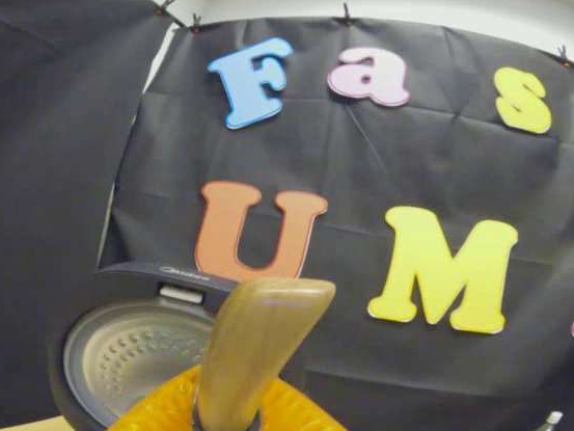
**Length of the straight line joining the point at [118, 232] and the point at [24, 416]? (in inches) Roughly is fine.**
27 inches

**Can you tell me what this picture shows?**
Colorful cut-out letters hang on a black sheet behind a dark appliance with a round metallic lid interior, with a smooth tan object and something orange in front.

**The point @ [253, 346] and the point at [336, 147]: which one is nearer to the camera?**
the point @ [253, 346]

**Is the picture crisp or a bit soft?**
A bit soft and grainy

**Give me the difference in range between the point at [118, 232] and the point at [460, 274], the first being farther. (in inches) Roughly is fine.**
5 inches

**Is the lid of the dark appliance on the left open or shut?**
The lid is open.

